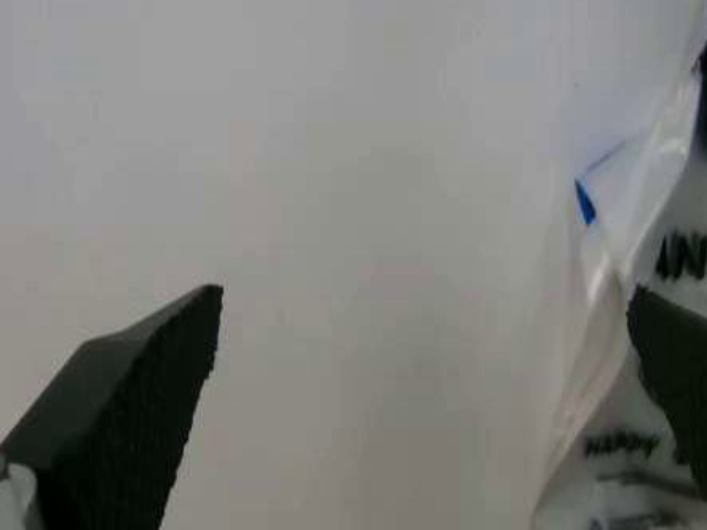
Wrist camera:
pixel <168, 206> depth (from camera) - 50 cm.
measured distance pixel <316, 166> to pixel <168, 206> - 15 cm.
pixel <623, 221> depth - 39 cm.
